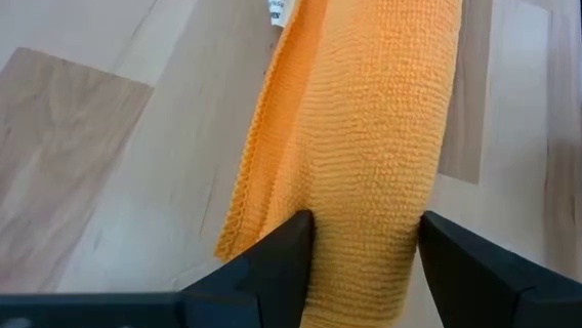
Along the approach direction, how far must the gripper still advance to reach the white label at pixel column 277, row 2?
0.036 m
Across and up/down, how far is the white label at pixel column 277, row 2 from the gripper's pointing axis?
Left: 0.030 m, then up: 0.071 m
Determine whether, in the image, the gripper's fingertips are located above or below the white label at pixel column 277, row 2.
Below
